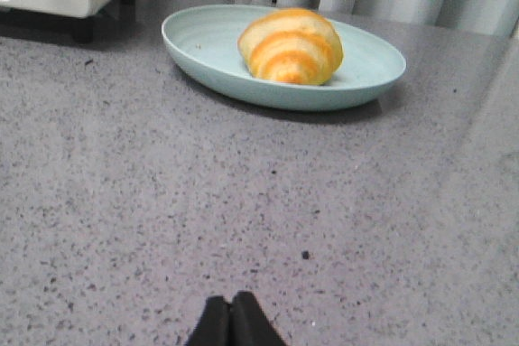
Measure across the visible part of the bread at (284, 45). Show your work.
Physical size ≈ 8.4 cm
Opposite edges: (237, 41), (342, 50)
Apparent size = √((342 − 237)² + (50 − 41)²) = 105 px
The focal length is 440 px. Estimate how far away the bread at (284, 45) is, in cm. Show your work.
Distance from the camera = focal length × physical size / apparent size = 440 × 8.4 / 105 = 35.2 cm
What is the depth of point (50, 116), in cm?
27.5
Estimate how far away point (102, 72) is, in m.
0.339
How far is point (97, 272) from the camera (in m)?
0.178
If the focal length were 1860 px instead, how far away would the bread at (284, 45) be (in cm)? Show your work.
Distance from the camera = focal length × physical size / apparent size = 1860 × 8.4 / 105 = 148.8 cm
